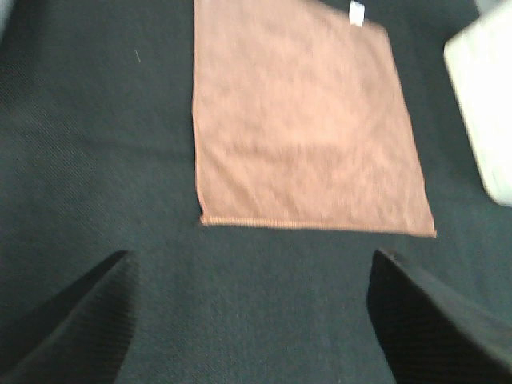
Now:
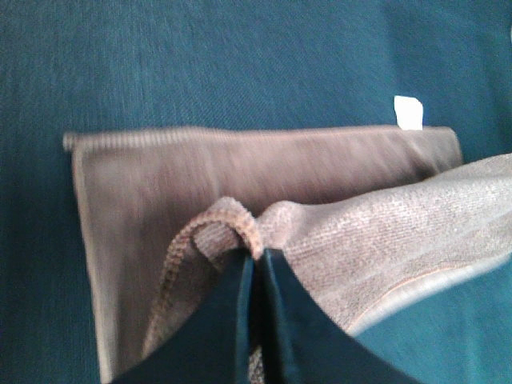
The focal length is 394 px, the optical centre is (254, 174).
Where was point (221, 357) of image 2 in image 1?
on the gripper
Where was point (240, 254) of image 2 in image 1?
on the gripper
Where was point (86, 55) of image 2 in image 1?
out of view
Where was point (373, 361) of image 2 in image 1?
on the gripper
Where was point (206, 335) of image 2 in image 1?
on the gripper
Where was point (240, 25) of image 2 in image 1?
out of view
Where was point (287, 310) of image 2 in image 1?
on the gripper
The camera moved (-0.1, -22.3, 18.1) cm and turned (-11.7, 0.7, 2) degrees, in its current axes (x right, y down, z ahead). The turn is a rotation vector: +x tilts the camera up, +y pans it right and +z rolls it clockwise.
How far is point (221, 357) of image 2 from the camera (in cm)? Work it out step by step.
In image 1: it moves with the camera, so can't triangulate
Estimated depth: about 6.6 cm
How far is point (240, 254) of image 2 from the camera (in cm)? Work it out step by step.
In image 1: it moves with the camera, so can't triangulate
Estimated depth: about 11.1 cm
